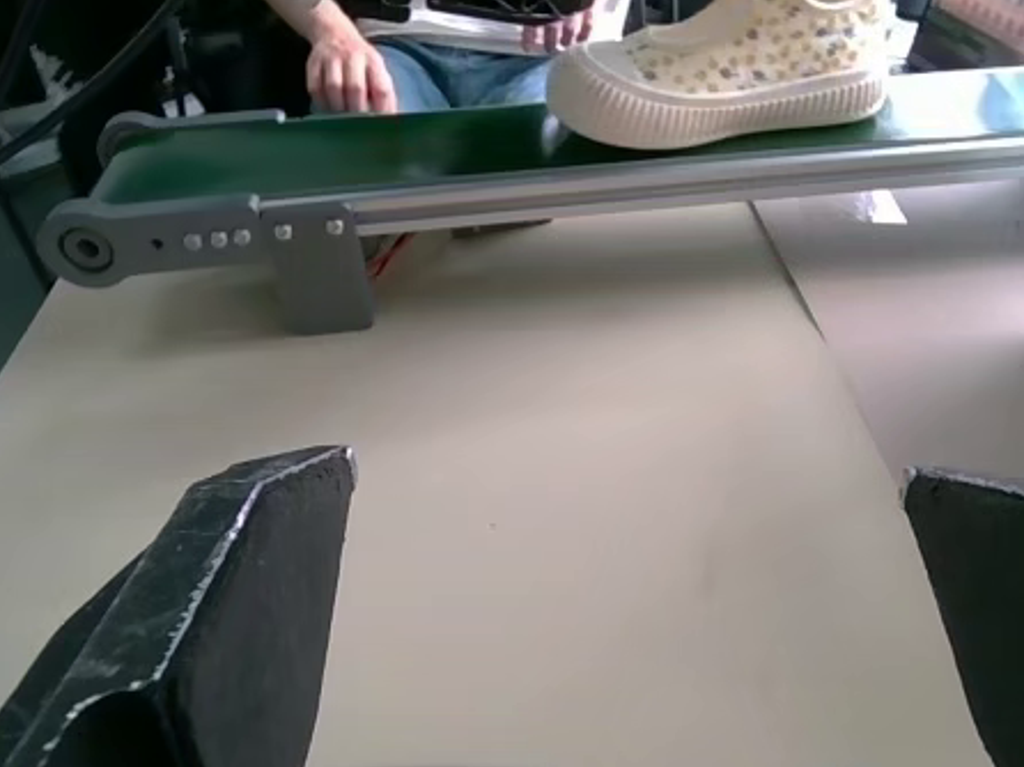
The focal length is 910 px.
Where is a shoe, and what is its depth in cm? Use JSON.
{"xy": [786, 51], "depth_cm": 41.6}
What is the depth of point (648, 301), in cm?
41.6
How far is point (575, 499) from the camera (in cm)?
32.5
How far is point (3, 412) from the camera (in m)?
0.39
